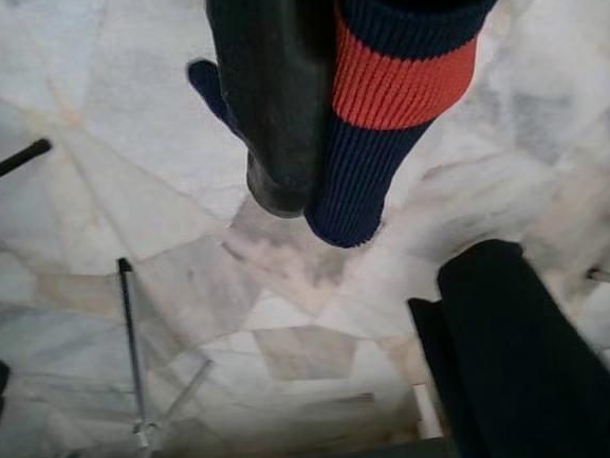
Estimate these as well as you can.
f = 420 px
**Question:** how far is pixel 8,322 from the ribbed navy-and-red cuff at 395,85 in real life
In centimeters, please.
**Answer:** 124.6 centimeters.

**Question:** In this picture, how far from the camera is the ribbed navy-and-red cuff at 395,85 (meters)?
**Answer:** 0.060 meters.

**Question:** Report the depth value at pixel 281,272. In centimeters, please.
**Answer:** 99.2 centimeters.

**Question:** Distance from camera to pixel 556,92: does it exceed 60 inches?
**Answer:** No.

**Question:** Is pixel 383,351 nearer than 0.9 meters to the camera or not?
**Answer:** No.

